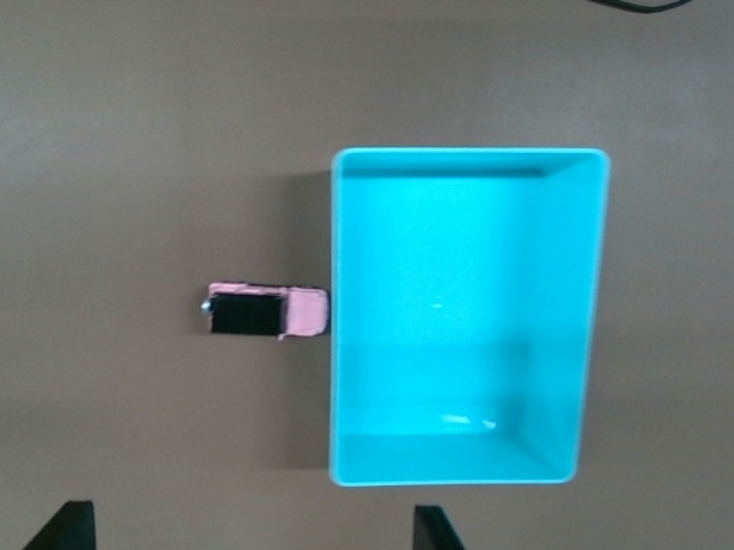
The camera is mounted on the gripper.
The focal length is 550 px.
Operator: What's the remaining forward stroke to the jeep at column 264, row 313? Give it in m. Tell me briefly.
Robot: 0.411 m ahead.
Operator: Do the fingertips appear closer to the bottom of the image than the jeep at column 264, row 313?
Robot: Yes.
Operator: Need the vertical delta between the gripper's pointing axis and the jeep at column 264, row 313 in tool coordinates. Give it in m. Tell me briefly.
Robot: 0.018 m up in the tool frame.
